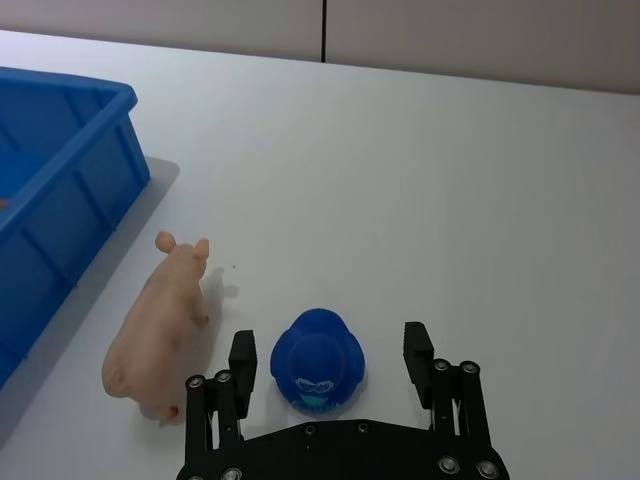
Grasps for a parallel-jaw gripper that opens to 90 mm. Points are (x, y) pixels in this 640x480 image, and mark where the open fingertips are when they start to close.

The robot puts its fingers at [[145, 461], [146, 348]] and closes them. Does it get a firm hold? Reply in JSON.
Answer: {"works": false, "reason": "finger_hits_object"}

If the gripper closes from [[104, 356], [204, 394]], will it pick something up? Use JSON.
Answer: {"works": true}

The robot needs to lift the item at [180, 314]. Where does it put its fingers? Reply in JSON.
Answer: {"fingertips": [[96, 338], [246, 325]]}

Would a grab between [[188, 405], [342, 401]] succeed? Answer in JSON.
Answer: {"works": false, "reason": "finger_hits_object"}

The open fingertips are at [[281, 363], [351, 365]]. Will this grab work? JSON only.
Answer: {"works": false, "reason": "too_narrow"}

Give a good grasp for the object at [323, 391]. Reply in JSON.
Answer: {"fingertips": [[250, 360], [383, 369]]}

